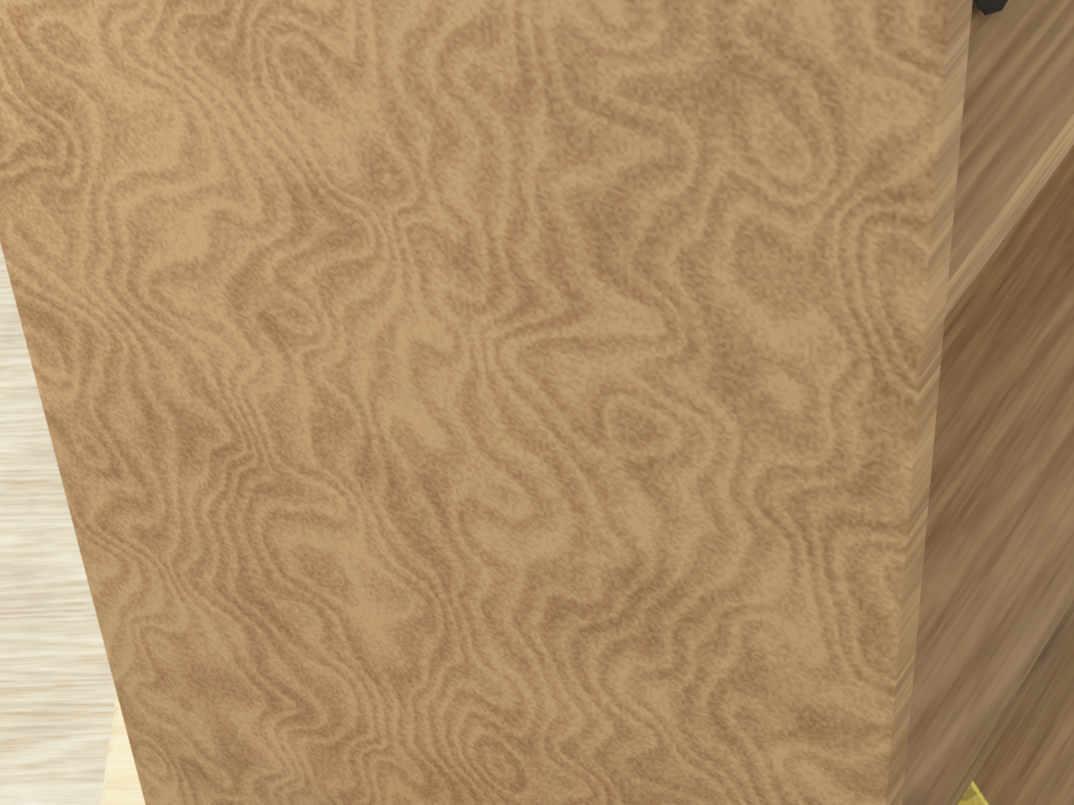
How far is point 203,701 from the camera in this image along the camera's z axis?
0.67m

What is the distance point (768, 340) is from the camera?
46.0 cm

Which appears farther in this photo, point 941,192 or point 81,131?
point 81,131

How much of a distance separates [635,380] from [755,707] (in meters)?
0.09

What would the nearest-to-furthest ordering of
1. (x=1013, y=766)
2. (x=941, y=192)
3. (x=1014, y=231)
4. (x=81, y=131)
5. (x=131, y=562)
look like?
1. (x=941, y=192)
2. (x=81, y=131)
3. (x=131, y=562)
4. (x=1014, y=231)
5. (x=1013, y=766)

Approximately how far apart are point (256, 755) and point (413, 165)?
0.784 feet

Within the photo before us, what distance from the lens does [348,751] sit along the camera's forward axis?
2.115 ft

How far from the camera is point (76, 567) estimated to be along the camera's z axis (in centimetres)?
214.3

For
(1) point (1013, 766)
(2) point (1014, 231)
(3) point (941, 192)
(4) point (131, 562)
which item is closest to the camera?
(3) point (941, 192)

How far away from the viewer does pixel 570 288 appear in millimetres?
481

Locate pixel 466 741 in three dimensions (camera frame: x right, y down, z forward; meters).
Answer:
(-0.017, 0.080, 0.609)

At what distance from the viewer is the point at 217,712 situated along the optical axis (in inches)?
26.38

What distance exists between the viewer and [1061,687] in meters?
0.83

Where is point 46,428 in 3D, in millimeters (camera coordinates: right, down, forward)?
(-427, 23, 2260)

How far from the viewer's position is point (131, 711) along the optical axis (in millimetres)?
698

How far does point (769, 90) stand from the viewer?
421 millimetres

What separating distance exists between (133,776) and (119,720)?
24 millimetres

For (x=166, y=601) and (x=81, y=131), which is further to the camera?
(x=166, y=601)

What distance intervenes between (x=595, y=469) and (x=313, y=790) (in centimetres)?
19.1

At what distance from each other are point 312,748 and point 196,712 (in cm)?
4.0

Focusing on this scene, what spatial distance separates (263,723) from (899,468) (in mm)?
249

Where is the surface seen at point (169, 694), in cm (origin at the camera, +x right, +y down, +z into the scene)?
(-9.6, 7.6, 67.9)
